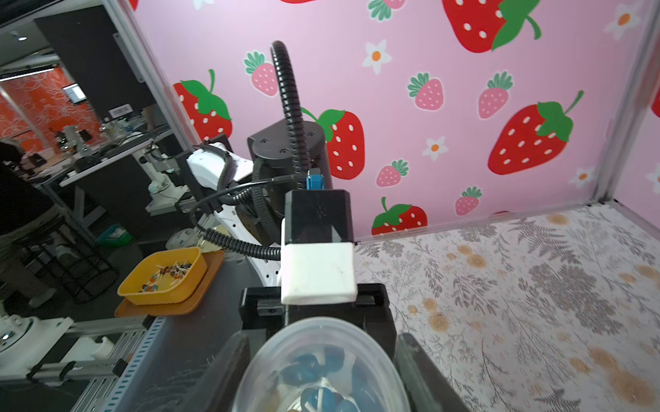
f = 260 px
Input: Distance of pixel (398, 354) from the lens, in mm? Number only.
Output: 81
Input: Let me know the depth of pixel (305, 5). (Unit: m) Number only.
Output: 0.527
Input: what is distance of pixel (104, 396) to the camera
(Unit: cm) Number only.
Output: 59.0
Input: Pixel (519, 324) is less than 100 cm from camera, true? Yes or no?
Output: Yes
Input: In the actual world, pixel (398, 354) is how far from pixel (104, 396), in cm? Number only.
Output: 82.9
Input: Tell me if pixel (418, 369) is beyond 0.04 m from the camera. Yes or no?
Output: Yes
